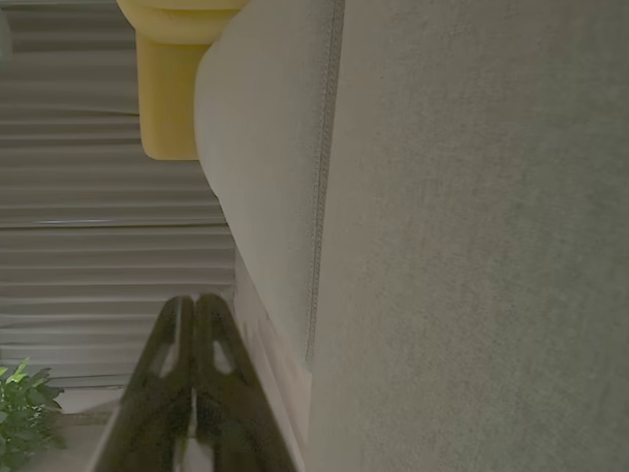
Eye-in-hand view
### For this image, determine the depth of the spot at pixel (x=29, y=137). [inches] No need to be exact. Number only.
129

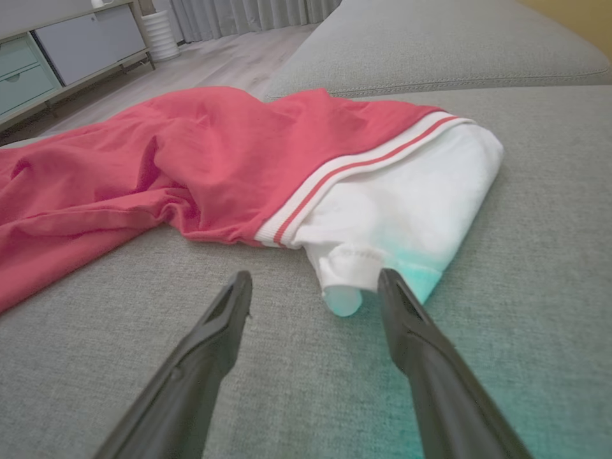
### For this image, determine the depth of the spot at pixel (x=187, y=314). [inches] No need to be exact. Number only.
6

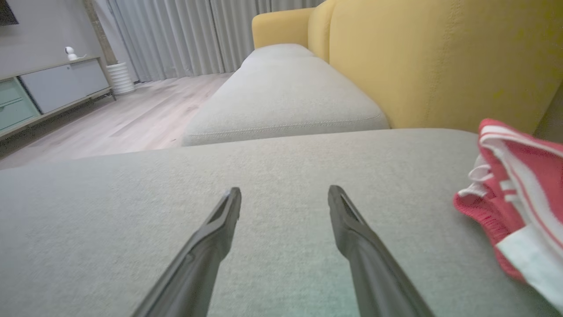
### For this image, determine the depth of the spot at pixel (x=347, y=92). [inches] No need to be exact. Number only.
25

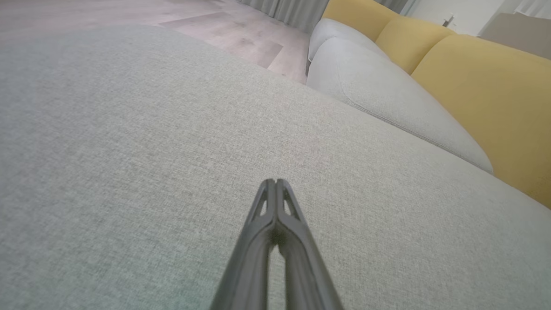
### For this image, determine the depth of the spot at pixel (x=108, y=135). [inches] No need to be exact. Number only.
6

